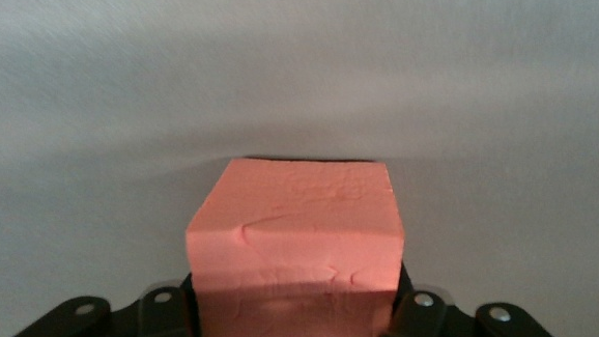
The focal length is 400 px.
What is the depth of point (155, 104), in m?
0.16
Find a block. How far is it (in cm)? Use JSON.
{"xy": [295, 243], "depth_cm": 11.4}
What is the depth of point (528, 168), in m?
0.17
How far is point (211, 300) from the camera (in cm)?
11.9
